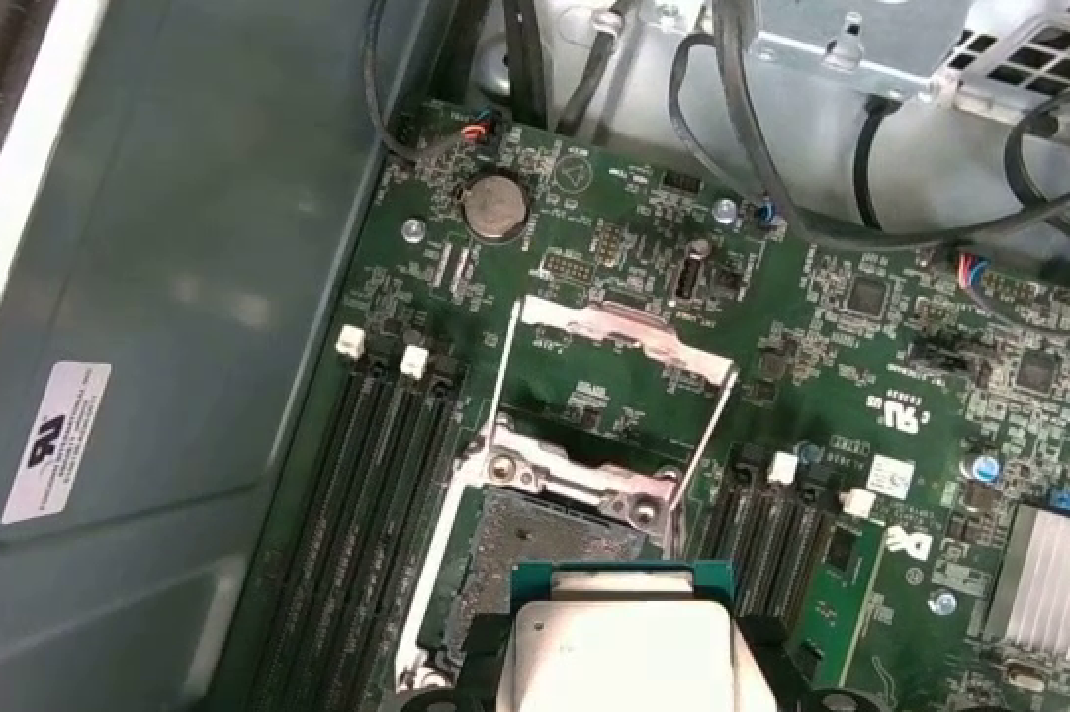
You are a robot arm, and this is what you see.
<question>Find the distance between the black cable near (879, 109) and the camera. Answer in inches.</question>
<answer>10.2 in.</answer>
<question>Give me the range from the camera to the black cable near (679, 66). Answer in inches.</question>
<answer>8.1 in.</answer>
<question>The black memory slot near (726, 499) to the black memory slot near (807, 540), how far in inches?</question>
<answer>1.1 in.</answer>
